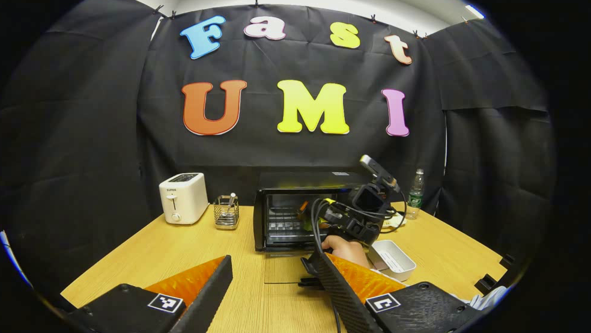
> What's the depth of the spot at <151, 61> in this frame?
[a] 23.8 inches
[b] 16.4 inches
[a]
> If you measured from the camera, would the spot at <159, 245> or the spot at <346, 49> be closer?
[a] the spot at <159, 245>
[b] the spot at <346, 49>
[a]
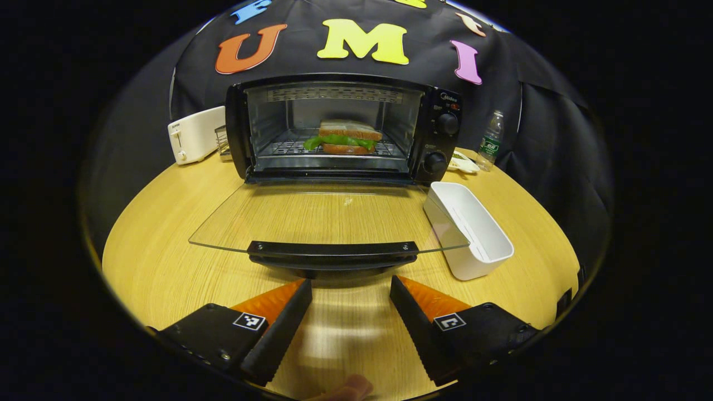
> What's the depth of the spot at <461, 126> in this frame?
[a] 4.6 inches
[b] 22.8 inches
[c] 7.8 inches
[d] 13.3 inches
[b]
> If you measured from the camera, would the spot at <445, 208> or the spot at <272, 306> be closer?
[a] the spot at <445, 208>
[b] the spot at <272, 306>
[b]
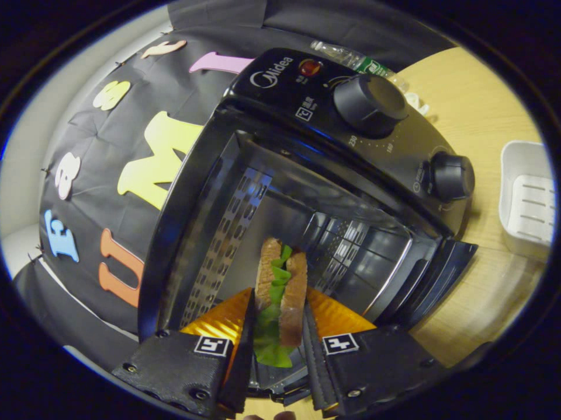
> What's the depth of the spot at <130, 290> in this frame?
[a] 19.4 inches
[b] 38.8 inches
[a]
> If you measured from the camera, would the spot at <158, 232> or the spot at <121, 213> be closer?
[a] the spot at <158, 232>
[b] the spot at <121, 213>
[a]
